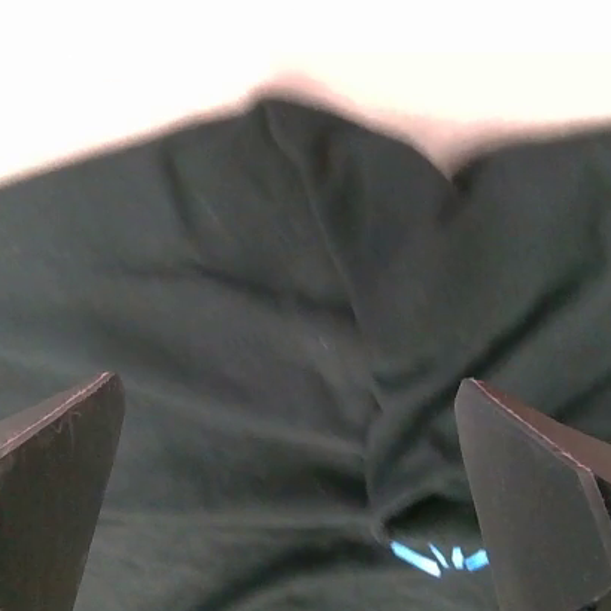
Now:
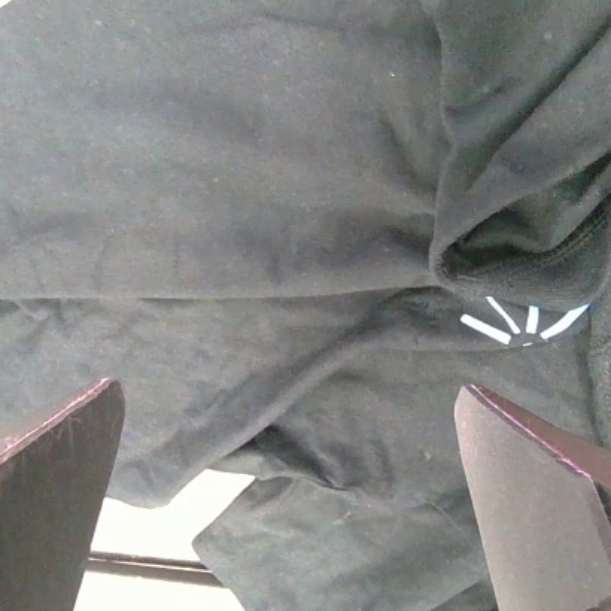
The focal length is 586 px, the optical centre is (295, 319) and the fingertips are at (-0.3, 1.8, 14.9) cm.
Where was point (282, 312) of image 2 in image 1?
[216, 532]
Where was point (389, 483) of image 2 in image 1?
out of view
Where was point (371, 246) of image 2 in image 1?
[307, 484]
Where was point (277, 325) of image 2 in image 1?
[212, 543]
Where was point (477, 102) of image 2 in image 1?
[404, 378]
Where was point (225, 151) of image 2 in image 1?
[154, 382]
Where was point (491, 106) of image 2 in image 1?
[416, 384]
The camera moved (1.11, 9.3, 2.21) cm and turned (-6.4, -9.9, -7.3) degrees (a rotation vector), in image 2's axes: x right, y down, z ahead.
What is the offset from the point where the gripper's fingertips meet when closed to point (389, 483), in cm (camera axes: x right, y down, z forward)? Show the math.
In image 1: out of view, so can't triangulate
Depth ≈ 29.2 cm
Right of the camera = (x − centre x) × depth / focal length = (389 − 295) × 29.2 / 586 = 4.7 cm
Down from the camera = (y − centre y) × depth / focal length = (483 − 319) × 29.2 / 586 = 8.2 cm
Offset = (right, down, depth) − fingertips = (4.7, 8.2, 29.2) − (-0.3, 1.8, 14.9) = (5.0, 6.4, 14.3) cm
Between the fingers? no
